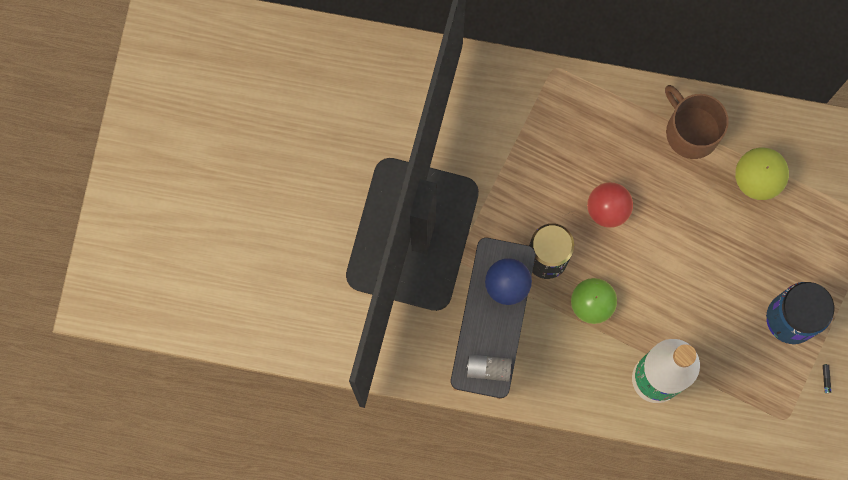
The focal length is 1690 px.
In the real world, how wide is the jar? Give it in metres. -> about 0.08m
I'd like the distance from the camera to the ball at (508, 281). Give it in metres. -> about 2.38m
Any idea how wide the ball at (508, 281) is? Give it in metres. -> about 0.07m
